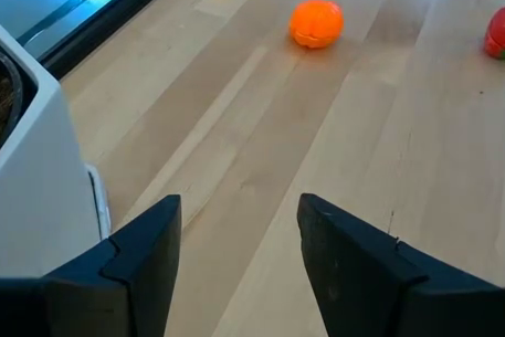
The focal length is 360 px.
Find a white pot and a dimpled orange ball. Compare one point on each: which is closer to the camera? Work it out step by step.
White pot: pixel (29, 218), depth ≈ 14.6 cm
Dimpled orange ball: pixel (316, 23), depth ≈ 34.8 cm
Compare the depths: 14.6 < 34.8
Closer: white pot
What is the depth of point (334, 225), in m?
0.083
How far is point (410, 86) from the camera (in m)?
0.329
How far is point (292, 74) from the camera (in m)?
0.343
